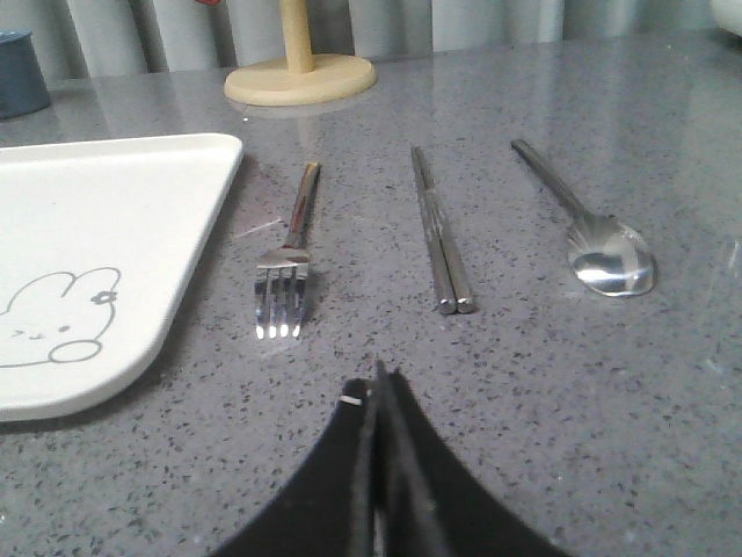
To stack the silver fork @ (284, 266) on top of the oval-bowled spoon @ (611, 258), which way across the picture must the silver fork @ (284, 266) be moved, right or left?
right
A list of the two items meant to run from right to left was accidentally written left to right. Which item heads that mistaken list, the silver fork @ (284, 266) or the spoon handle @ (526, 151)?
the silver fork
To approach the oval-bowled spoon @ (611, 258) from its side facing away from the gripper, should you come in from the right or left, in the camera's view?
right
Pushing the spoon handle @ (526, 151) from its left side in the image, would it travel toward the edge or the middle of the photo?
the edge
